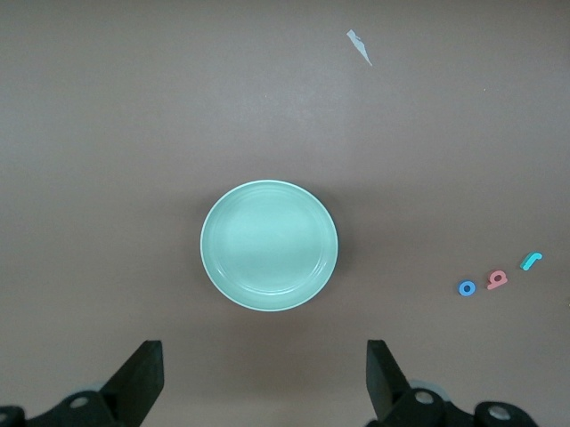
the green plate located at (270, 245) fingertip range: 355 millimetres
